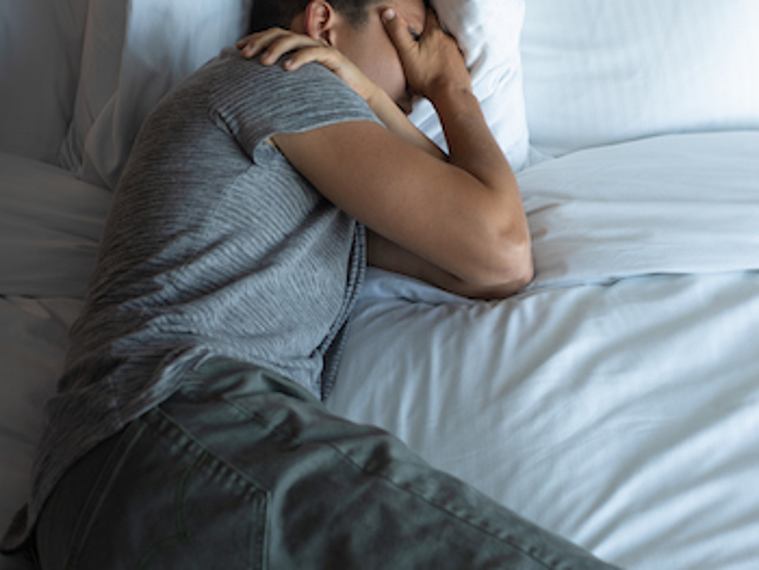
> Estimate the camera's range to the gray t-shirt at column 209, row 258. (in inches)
50.9 inches, roughly.
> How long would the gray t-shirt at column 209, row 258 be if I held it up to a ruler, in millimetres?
That's around 660 millimetres.
